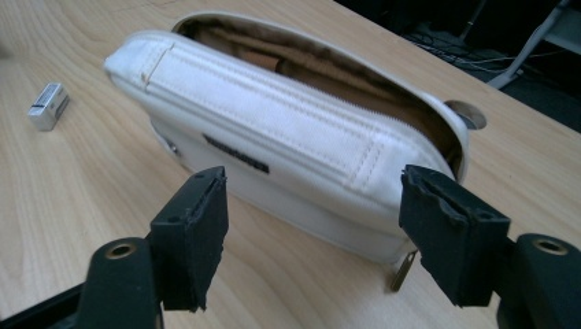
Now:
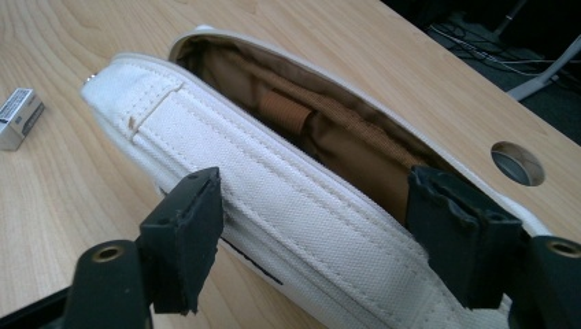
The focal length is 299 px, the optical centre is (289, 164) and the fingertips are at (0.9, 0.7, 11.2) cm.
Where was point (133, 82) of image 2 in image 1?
[139, 50]
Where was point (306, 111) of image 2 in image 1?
[276, 60]
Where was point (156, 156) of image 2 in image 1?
[165, 97]
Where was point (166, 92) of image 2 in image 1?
[163, 51]
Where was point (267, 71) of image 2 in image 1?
[244, 37]
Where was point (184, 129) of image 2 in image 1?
[180, 72]
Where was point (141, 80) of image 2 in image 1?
[144, 47]
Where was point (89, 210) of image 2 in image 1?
[115, 167]
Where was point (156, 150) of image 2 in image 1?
[164, 92]
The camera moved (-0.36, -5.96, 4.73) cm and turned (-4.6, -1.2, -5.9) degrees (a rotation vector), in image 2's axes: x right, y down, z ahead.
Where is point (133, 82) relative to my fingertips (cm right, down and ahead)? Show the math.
Match in image 1: (139, 50)
Lens distortion: small
Without the rotation = (139, 50) rotated by (4.6, 1.2, 5.9) degrees = (155, 8)
Parallax in y = 8 - 82 = -74 px
Pixels from centre = 8 - 164 = -156 px
Depth = (focal length × move down - pixels from centre × move ahead) / parallax = (299 × (-5.96) - (-156) × 4.73) / (-74) = (-1782.04 - (-737.88)) / (-74) = -1044.16 / (-74) = 14.1 cm
Right of the camera = (x - centre x) × depth / focal length = (133 - 289) × 14.1 / 299 = -7.4 cm
Down from the camera = (y - centre y) × depth / focal length = (82 - 164) × 14.1 / 299 = -3.9 cm
From the fingertips = (right, down, depth) - fingertips = (-7.4, -3.9, 14.1) - (0.9, 0.7, 11.2) = (-8.3, -4.6, 2.9) cm
Between the fingers? no
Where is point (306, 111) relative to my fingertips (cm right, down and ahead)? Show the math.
Match in image 1: (276, 60)
Lens distortion: small
Without the rotation = (276, 60) rotated by (4.6, 1.2, 5.9) degrees = (294, 32)
Parallax in y = 32 - 111 = -79 px
Pixels from centre = 32 - 164 = -132 px
Depth = (focal length × move down - pixels from centre × move ahead) / parallax = (299 × (-5.96) - (-132) × 4.73) / (-79) = (-1782.04 - (-624.36)) / (-79) = -1157.68 / (-79) = 14.7 cm
Right of the camera = (x - centre x) × depth / focal length = (306 - 289) × 14.7 / 299 = 0.8 cm
Down from the camera = (y - centre y) × depth / focal length = (111 - 164) × 14.7 / 299 = -2.6 cm
From the fingertips = (right, down, depth) - fingertips = (0.8, -2.6, 14.7) - (0.9, 0.7, 11.2) = (-0.1, -3.3, 3.5) cm
Between the fingers? no
